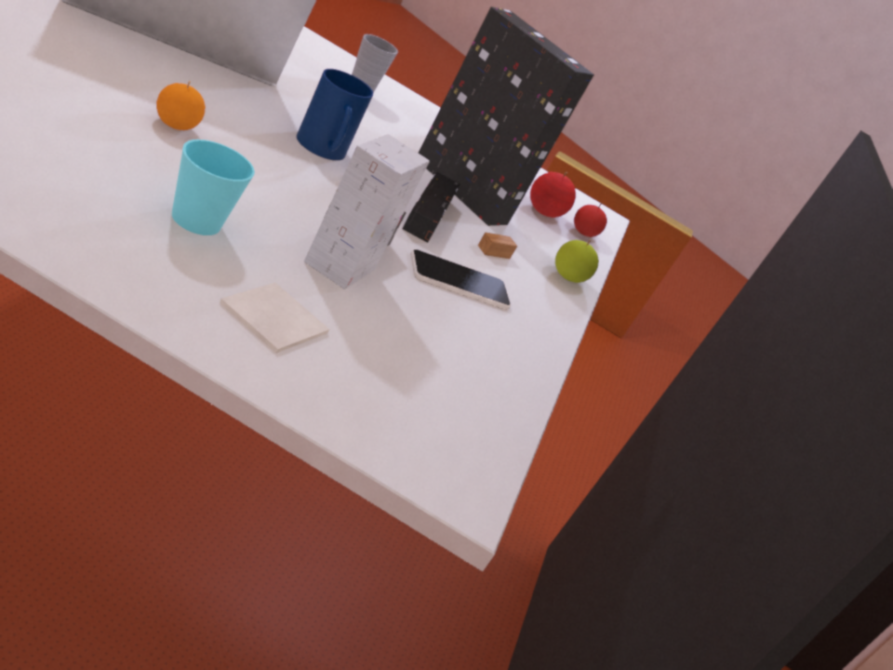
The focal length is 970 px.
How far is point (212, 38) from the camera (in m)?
1.585
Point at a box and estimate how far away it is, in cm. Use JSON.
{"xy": [431, 207], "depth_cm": 147.8}
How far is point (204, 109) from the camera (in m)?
1.373
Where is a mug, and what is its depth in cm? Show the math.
Position in the image: (334, 114)
Edge pixels: (317, 154), (351, 75)
Size in the image = √((351 − 317)² + (154 − 75)²) = 86 px
Physical size ≈ 14.2 cm
Distance = focal length × physical size / size in the image = 970 × 14.2 / 86 = 160.2 cm
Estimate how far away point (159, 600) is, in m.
1.734
